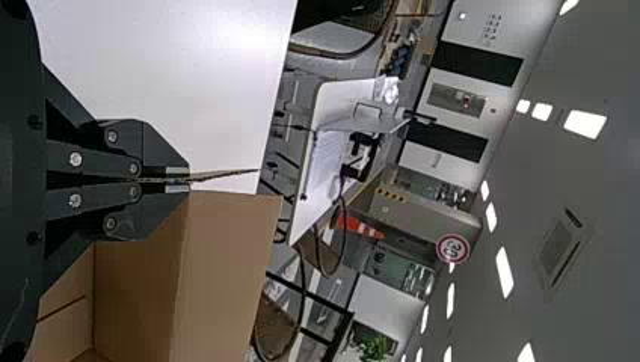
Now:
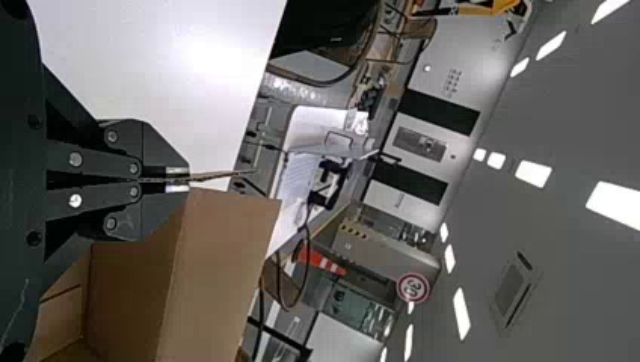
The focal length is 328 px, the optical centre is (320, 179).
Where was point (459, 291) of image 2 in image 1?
[502, 250]
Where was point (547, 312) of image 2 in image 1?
[598, 271]
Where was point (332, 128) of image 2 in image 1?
[361, 100]
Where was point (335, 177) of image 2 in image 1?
[367, 149]
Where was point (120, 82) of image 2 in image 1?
[147, 106]
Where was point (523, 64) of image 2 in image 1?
[573, 1]
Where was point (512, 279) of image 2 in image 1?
[559, 237]
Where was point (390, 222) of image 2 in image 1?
[427, 183]
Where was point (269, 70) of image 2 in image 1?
[291, 49]
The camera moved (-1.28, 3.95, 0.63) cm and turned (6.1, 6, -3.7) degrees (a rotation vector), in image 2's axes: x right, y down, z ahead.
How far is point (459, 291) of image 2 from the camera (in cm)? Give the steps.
Match in image 1: (502, 250)
Lens distortion: small
Without the rotation = (502, 250) rotated by (-6.1, -6, 3.7) degrees = (458, 293)
Parallax in y = 293 − 291 = 2 px, too small to triangulate
Depth by eye ≈ 567.2 cm
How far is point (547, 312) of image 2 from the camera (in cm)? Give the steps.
Match in image 1: (598, 271)
Lens distortion: small
Without the rotation = (598, 271) rotated by (-6.1, -6, 3.7) degrees = (545, 317)
Parallax in y = 317 − 312 = 5 px, too small to triangulate
Depth by eye ≈ 297.3 cm
